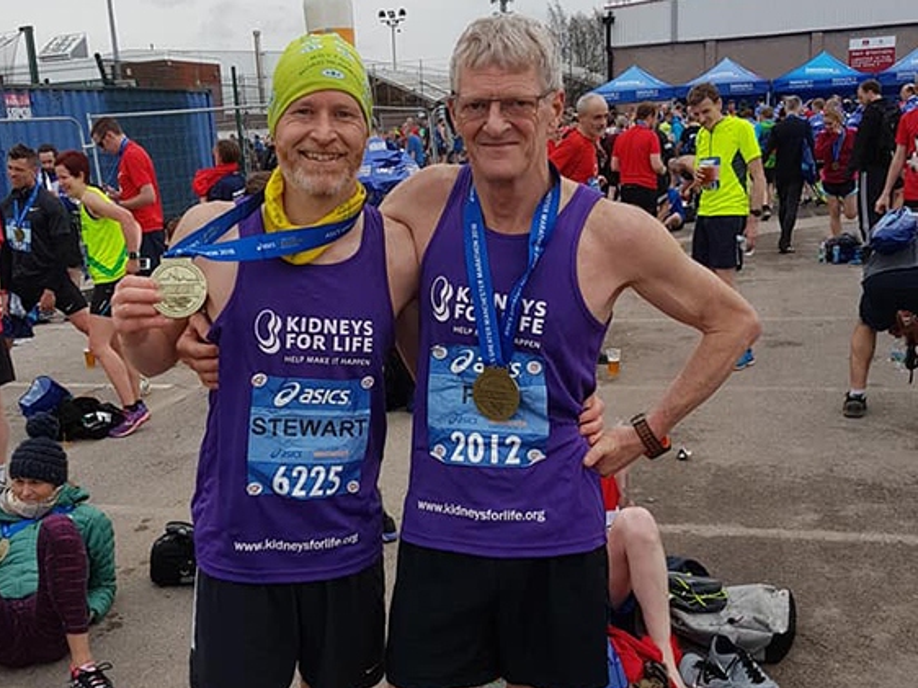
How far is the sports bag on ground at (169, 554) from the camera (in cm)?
402.0
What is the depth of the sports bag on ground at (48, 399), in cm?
631.6
